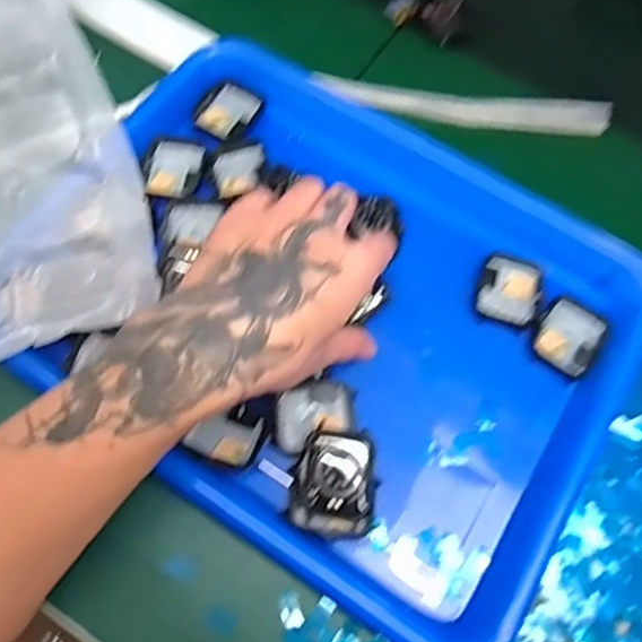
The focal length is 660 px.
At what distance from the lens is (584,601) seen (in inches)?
13.38

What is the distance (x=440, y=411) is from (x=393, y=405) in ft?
0.087

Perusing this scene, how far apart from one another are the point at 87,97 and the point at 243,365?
0.668 ft

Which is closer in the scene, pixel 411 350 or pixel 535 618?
pixel 535 618

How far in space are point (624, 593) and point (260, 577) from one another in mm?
185

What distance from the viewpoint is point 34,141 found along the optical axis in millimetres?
376

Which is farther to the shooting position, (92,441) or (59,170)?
(59,170)

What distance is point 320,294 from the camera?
11.66 inches

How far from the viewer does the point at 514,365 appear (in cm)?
38.1

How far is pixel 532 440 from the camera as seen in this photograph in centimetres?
37.0

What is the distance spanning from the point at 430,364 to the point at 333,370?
5.6 cm

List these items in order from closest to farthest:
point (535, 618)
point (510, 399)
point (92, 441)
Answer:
point (92, 441) < point (535, 618) < point (510, 399)

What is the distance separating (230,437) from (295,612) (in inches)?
3.59

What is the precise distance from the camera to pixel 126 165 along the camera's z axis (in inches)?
14.43

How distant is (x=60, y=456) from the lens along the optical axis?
27.1 centimetres

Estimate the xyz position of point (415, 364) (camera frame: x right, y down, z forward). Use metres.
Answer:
(0.054, 0.024, 0.377)

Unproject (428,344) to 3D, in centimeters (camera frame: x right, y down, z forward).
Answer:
(6.3, 1.3, 38.1)

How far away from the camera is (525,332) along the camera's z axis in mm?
383

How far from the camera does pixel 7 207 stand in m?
0.364

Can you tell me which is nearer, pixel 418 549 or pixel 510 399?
pixel 418 549

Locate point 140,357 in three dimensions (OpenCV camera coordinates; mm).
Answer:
(-73, 15, 269)

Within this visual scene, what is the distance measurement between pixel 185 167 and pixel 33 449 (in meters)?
0.207

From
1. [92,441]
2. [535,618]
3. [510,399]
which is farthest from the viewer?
[510,399]
